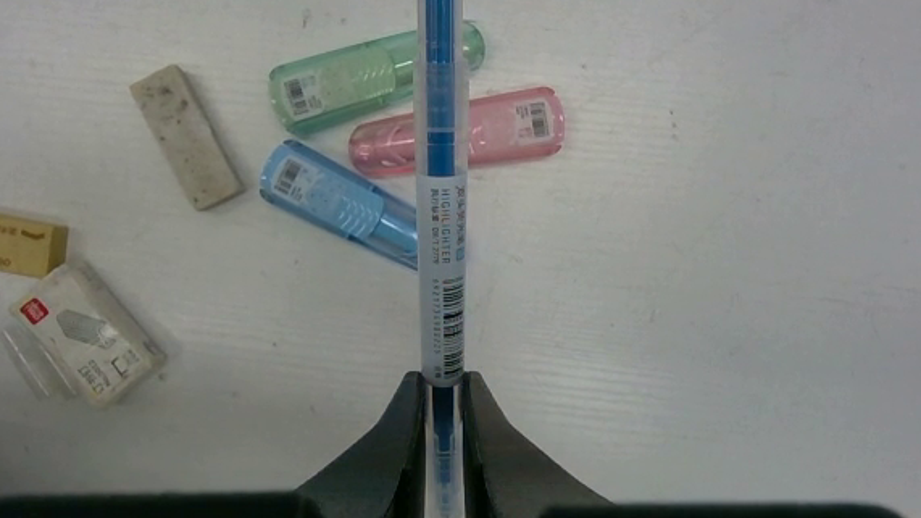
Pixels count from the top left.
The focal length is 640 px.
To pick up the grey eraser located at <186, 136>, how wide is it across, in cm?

About 2.2 cm across.

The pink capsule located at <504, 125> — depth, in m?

I'd say 0.247 m.

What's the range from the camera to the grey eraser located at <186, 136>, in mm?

246 mm from the camera.

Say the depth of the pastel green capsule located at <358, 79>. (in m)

The pastel green capsule located at <358, 79> sits about 0.243 m away.

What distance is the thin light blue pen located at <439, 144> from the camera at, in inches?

Approximately 4.7 in.

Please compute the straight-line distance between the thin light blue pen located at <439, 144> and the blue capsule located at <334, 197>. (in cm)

Around 13.7 cm.

